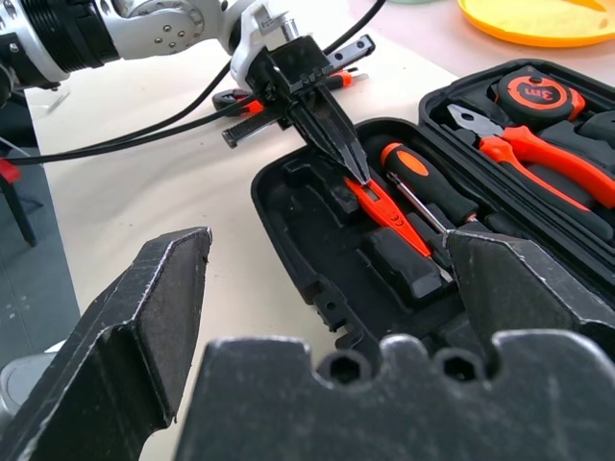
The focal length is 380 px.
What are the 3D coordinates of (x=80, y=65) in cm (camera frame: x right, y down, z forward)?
(-16.0, -11.6, 27.1)

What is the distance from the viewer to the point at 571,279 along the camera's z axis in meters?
0.07

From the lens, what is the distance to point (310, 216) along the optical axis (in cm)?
27.2

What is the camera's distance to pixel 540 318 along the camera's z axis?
65mm

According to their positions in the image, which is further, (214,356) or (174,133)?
(174,133)

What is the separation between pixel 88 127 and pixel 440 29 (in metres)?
0.41

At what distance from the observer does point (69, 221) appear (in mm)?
303

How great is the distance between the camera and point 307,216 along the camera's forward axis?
27.2 cm

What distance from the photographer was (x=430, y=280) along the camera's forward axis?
0.22 meters

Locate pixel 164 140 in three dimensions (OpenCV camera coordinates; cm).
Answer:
(-13.0, -8.2, 35.7)

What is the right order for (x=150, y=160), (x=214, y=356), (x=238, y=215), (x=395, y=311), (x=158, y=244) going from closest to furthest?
(x=214, y=356) < (x=158, y=244) < (x=395, y=311) < (x=238, y=215) < (x=150, y=160)

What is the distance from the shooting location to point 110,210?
307mm

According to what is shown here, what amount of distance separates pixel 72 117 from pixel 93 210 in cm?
15.2

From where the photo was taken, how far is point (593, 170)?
248 millimetres

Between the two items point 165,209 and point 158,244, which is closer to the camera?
point 158,244

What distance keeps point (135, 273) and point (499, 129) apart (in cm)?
29.4

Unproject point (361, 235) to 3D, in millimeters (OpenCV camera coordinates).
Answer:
(39, 5, 259)

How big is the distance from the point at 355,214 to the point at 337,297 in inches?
2.87

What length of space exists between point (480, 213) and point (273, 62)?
171 millimetres

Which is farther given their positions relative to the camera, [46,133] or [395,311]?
[46,133]

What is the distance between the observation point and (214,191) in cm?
30.9

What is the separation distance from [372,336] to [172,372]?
142 millimetres

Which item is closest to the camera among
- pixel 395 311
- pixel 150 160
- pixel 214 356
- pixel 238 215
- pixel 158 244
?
pixel 214 356
